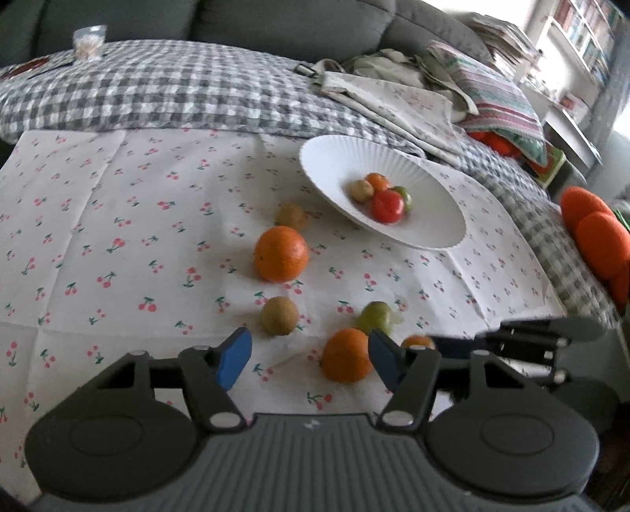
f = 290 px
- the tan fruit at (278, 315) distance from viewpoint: 7.4 in
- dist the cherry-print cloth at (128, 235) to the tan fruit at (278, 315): 5.9 in
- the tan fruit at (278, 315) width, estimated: 1.0 in
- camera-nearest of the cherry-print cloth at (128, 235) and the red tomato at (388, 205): the cherry-print cloth
